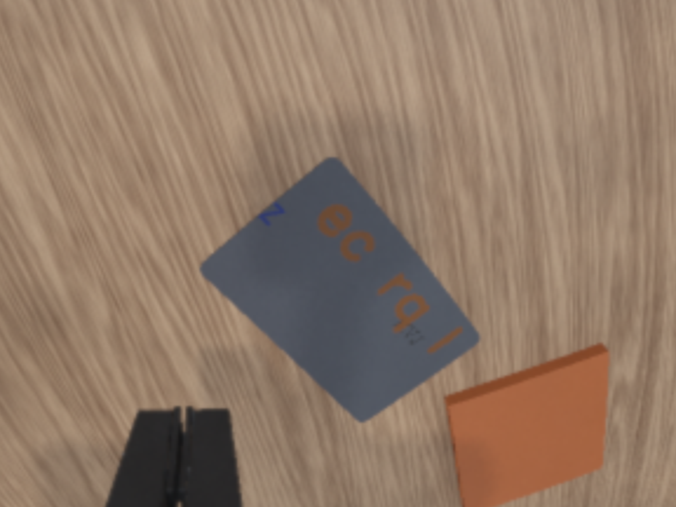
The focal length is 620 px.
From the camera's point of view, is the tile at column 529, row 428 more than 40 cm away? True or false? false
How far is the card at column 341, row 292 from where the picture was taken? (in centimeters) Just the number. 19.6
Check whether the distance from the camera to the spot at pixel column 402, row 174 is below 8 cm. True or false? false
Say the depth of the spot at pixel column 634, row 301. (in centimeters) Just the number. 21.9
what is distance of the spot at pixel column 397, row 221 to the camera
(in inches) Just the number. 7.5
